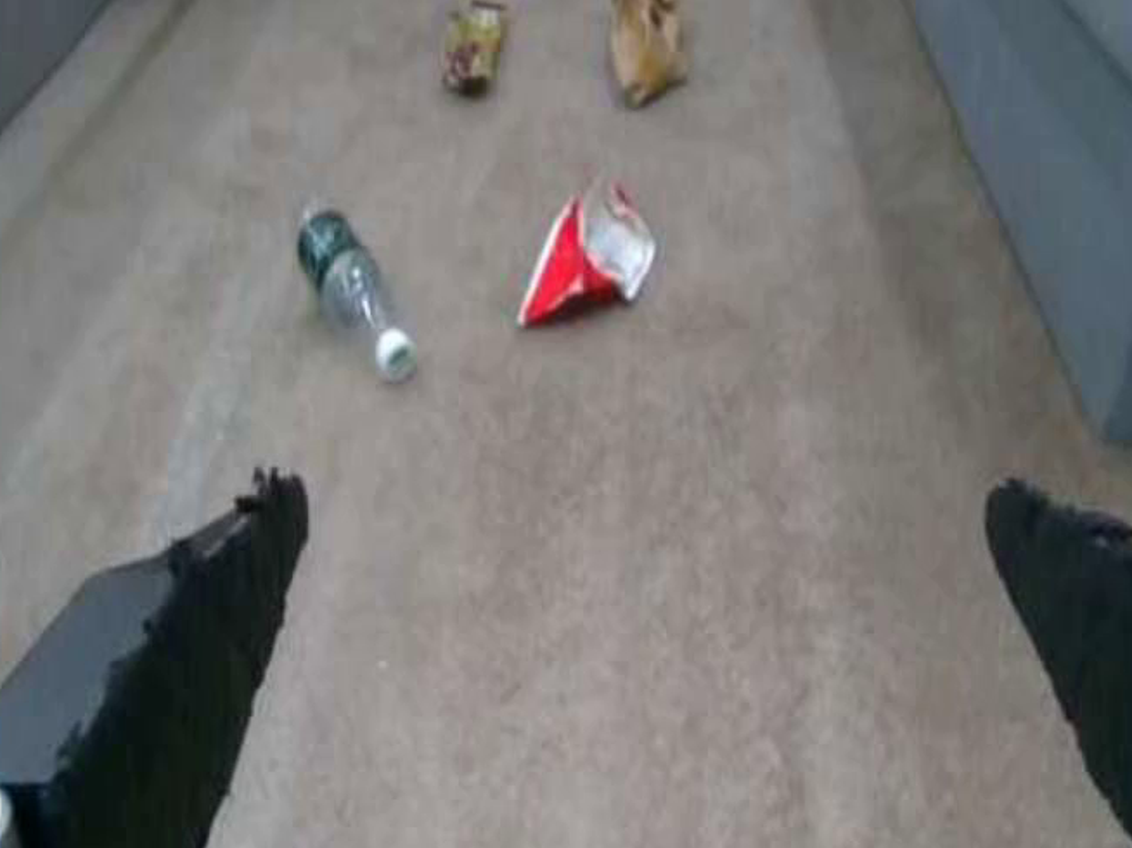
the bottle breadth: 0.059 metres.
